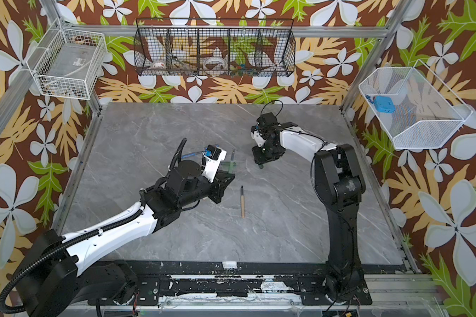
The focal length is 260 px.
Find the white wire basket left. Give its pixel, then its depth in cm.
(68, 63), 87.4 cm
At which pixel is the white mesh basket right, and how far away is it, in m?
(418, 110), 0.824 m
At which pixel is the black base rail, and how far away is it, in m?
(162, 283), 0.774 m
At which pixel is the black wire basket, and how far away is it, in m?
(169, 46), 0.986 m
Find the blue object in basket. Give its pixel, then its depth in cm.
(384, 104), 87.2 cm
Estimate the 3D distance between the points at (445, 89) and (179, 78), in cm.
89.8
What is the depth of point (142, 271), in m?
0.821
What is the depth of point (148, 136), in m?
1.118
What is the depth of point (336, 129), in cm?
116.9
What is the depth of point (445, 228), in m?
0.726
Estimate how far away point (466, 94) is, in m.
0.676
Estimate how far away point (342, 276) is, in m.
0.644
